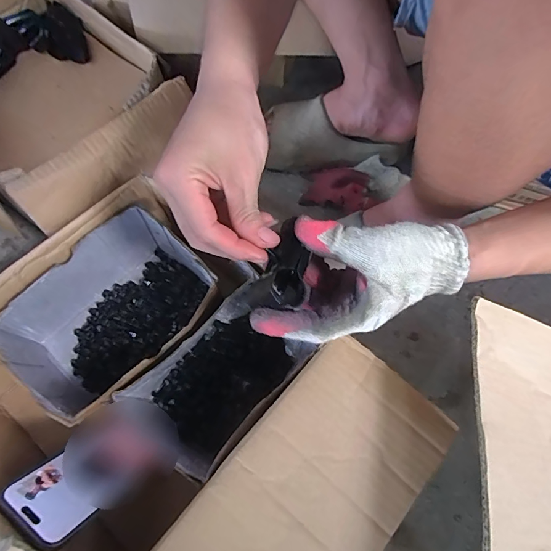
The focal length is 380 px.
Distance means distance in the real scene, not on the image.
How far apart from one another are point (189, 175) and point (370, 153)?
1.299 feet

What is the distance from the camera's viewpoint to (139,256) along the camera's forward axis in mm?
510

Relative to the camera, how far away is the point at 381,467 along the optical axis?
30.3cm

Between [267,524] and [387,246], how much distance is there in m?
0.234

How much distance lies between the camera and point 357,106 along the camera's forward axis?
1.676 feet

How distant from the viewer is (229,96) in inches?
10.33

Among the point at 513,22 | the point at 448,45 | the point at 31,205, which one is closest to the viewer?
the point at 513,22

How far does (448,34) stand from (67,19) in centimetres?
65.7

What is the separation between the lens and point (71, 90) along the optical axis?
60.5cm

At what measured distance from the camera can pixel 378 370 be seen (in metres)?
0.337

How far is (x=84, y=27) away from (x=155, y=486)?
0.694m

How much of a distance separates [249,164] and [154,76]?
34.6 centimetres

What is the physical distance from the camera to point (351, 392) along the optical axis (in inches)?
12.82

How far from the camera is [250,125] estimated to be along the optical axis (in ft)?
0.862

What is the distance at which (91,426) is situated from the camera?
1.262ft

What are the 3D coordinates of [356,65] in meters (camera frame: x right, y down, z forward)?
(0.106, -0.273, 0.499)

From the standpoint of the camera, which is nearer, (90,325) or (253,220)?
(253,220)

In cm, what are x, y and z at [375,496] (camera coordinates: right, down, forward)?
(8.2, 18.0, 29.5)

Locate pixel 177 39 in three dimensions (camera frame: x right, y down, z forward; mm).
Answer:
(-138, -333, 552)

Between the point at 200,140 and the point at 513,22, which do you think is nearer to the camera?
the point at 513,22

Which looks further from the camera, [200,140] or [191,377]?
[191,377]

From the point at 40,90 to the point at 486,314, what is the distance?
688 millimetres

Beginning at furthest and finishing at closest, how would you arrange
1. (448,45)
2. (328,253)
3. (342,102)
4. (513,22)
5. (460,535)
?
(342,102), (460,535), (328,253), (448,45), (513,22)
